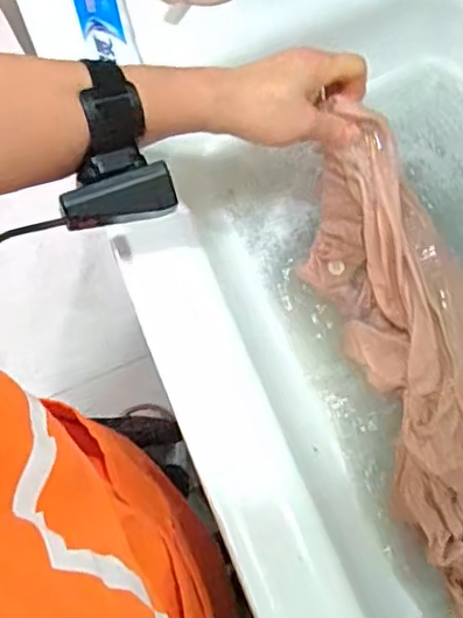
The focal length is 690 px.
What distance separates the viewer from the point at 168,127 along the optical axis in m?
0.445

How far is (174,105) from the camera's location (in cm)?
43.2

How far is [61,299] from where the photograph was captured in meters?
1.347

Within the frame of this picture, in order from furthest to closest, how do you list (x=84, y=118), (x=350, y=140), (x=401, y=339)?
(x=401, y=339) → (x=350, y=140) → (x=84, y=118)

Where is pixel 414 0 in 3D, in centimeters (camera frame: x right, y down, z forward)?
(16.8, -28.3, 60.5)

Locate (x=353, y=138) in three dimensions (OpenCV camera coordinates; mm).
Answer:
(92, -129, 505)

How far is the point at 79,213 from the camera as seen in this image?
1.375 feet

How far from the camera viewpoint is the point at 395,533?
551 millimetres

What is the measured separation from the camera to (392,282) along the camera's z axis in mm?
528

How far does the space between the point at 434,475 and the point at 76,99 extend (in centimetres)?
36.6

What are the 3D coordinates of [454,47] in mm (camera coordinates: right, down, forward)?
(205, -241, 609)

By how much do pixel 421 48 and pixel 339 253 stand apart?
0.217 meters

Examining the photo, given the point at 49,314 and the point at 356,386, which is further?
the point at 49,314

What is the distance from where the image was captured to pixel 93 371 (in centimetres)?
135.1

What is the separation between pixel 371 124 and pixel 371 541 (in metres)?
0.316

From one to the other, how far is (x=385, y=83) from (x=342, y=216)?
0.558 ft

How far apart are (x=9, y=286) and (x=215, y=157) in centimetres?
84.8

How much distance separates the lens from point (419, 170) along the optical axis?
2.084 ft

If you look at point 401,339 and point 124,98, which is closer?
point 124,98

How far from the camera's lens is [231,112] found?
444 millimetres

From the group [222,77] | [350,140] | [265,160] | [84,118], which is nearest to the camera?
[84,118]

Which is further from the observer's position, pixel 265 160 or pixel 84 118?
pixel 265 160

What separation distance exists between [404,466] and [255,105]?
297 mm
